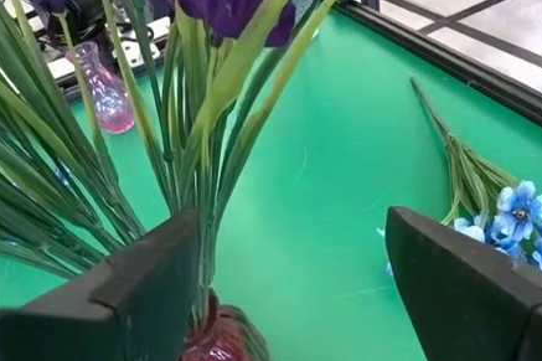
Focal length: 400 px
In the hand cam, gripper up or down to aim squarely at the red vase?
A) down B) up
Answer:
A)
Robot, how far forward along the approach axis is the red vase from your fingertips?
A) 14 cm B) 3 cm C) 28 cm D) 7 cm
Answer:
D)
Do you need to move left to be aligned with the red vase?
A) No B) Yes
Answer:
B)
